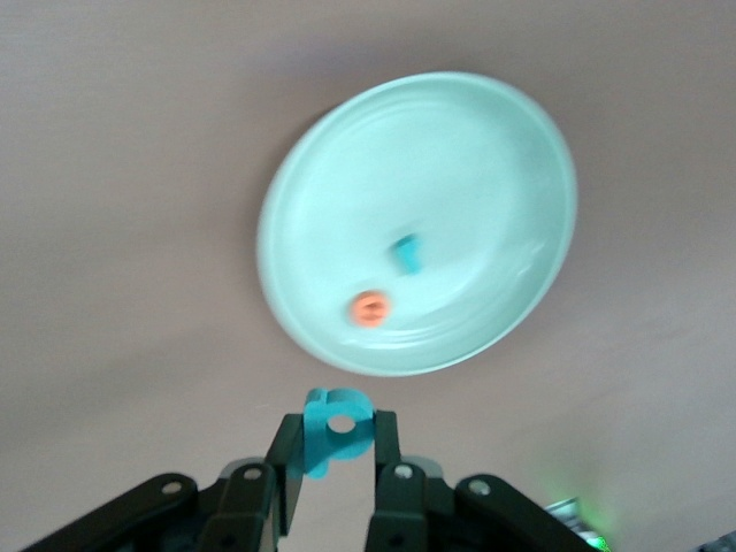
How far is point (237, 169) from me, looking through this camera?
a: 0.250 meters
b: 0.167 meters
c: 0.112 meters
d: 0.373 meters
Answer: a
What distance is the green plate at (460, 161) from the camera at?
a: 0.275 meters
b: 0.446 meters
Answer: a
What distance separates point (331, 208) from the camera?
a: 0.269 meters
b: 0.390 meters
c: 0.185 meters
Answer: a
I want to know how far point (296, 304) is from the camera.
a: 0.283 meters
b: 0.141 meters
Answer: a
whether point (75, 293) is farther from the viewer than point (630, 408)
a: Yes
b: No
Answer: b
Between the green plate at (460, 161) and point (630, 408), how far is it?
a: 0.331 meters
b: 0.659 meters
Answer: a
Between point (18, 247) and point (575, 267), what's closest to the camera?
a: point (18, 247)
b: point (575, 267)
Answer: a
